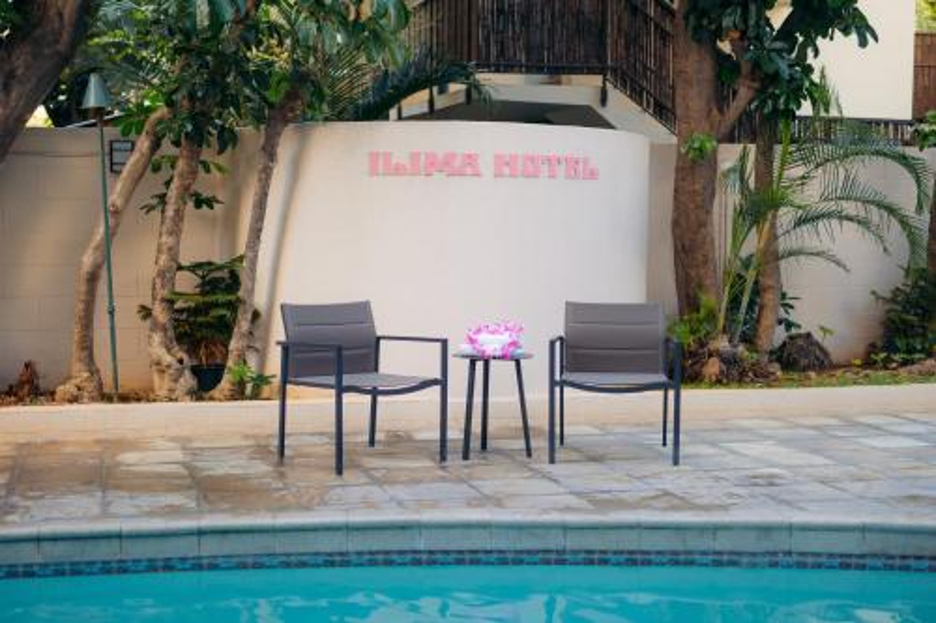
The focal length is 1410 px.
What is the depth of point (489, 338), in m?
7.80
